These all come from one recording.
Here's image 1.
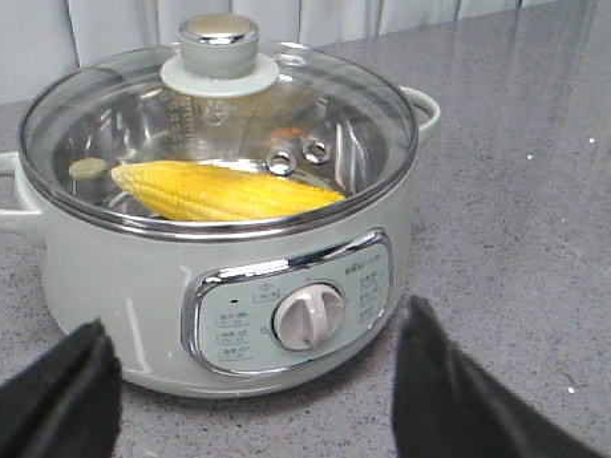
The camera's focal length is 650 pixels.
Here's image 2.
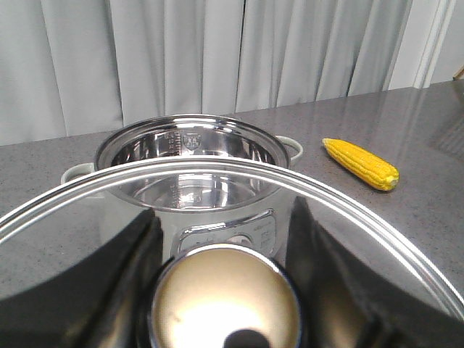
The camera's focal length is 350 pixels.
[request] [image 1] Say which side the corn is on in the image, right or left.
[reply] Left
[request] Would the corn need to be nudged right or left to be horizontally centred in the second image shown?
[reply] Left
